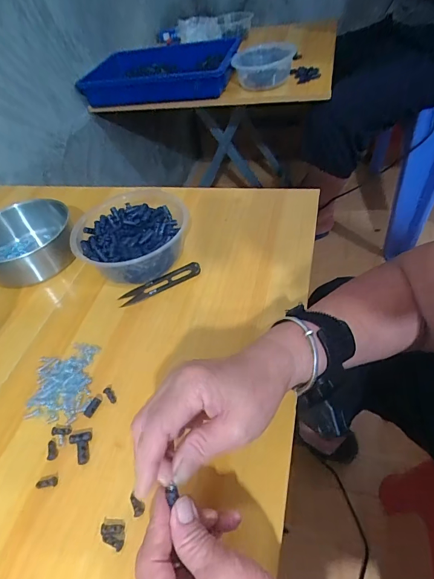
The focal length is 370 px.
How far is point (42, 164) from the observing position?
0.730 m

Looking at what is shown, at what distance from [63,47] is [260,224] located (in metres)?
0.575

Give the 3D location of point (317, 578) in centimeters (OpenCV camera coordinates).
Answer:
(16.4, 47.0, 59.7)

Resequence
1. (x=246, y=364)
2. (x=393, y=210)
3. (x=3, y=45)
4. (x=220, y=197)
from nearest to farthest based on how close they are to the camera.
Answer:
(x=246, y=364) < (x=220, y=197) < (x=3, y=45) < (x=393, y=210)

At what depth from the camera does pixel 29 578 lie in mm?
257

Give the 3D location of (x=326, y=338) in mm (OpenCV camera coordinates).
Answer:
(86, 39, 287)

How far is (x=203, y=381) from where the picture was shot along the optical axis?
23.0 cm

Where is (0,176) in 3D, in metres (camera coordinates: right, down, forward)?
(-0.382, -0.200, 0.647)

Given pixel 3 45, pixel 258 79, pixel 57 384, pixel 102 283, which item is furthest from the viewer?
pixel 258 79

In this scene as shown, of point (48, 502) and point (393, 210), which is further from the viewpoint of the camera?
point (393, 210)

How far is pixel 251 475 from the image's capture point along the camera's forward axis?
28.1cm

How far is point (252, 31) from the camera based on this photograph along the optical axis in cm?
78.8

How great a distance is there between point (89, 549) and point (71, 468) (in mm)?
62

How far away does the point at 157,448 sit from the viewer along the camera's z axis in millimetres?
216

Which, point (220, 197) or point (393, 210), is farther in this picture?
point (393, 210)

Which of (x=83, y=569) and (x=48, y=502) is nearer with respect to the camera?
(x=83, y=569)

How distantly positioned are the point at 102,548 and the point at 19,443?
122mm

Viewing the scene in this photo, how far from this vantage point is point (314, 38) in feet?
2.460

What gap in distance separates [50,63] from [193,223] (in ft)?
1.559

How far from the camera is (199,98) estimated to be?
71.9 centimetres

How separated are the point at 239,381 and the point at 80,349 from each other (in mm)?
216

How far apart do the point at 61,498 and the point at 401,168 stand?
0.963 m

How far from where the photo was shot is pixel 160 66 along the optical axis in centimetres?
75.8
